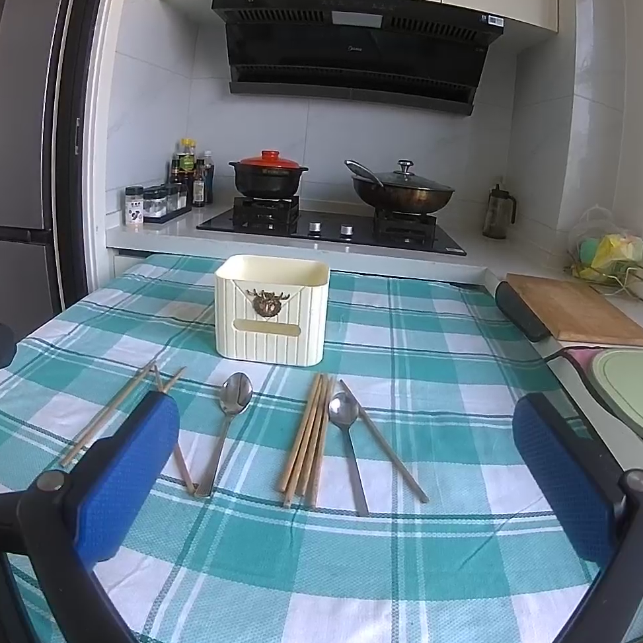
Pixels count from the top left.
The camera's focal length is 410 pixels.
Question: In three-dimensional space, how far apart are the spoon at [236, 393] and the box at [269, 301]?
1) 134 millimetres
2) 294 millimetres
Answer: 1

Question: I'm about to grab the box at [269, 301]. How wide is it?
1) 37 millimetres
2) 155 millimetres
3) 75 millimetres
Answer: 2

Question: Quick one: depth of the box at [269, 301]?
1) 269 millimetres
2) 535 millimetres
Answer: 2

Question: what depth is the black stove at [279, 217] at
1) 1194 millimetres
2) 8169 millimetres
3) 4303 millimetres
4) 2266 millimetres
Answer: 1

Question: When you look at this photo, can you tell me which of the two, the spoon at [236, 393] or the wooden cutting board at [573, 310], is positioned farther away from the camera that took it?
1) the wooden cutting board
2) the spoon
Answer: 1

